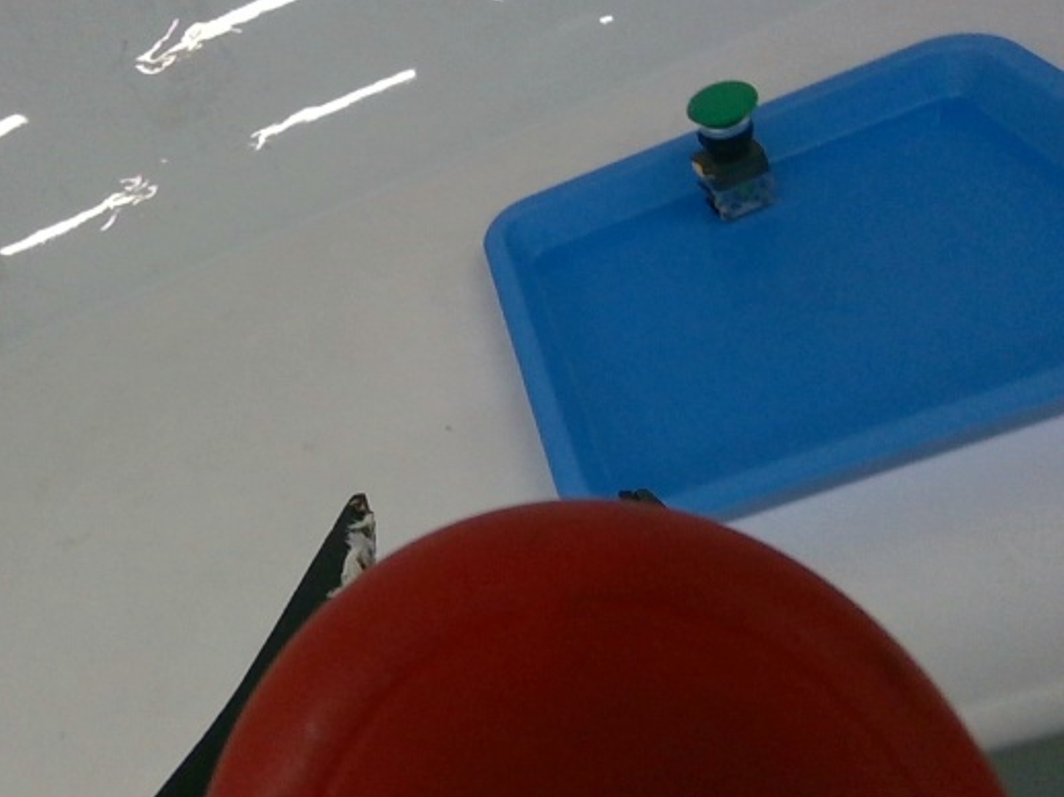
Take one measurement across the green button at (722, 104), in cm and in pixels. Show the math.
Actual size ≈ 3.5 cm
Edge pixels: (689, 104), (754, 104)
Size in the image = 754 − 689 = 65 px
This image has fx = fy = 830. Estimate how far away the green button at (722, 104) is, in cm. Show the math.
Distance = focal length × actual size / size in the image = 830 × 3.5 / 65 = 44.7 cm
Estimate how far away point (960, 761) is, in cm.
6.3
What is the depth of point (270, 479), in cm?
50.6
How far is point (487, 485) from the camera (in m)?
0.433
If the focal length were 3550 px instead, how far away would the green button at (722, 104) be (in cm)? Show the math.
Distance = focal length × actual size / size in the image = 3550 × 3.5 / 65 = 191.2 cm
